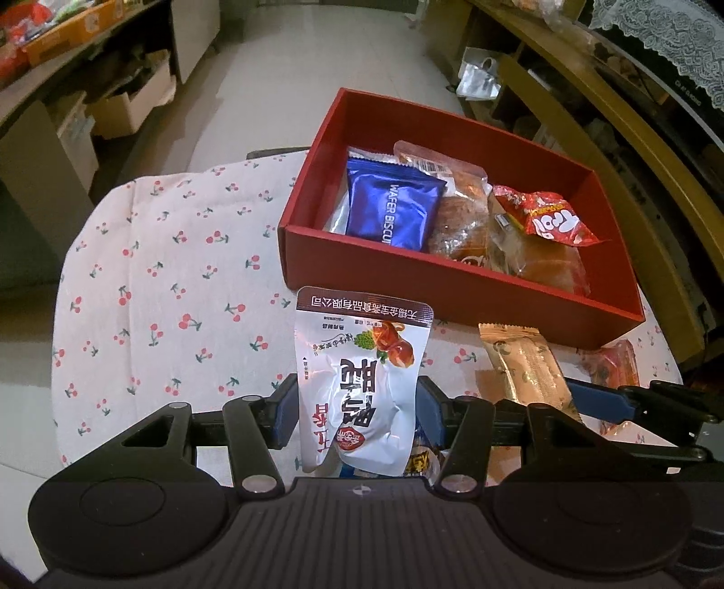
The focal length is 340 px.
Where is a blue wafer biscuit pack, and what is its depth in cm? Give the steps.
Location: (391, 205)
Opposite edges: (347, 193), (436, 214)
Size in pixels = √((436 - 347)² + (214 - 193)²) = 91 px
Real size ≈ 6.8 cm
Depth = focal length · real size / size in pixels = 340 · 6.8 / 91 = 25.4 cm
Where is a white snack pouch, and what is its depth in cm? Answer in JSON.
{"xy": [362, 376], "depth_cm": 15.1}
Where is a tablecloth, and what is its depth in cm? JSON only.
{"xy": [158, 272], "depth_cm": 23.3}
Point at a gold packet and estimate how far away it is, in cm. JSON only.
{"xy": [525, 367], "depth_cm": 17.7}
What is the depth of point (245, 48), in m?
1.083
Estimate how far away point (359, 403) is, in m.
0.147
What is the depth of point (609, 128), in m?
0.378
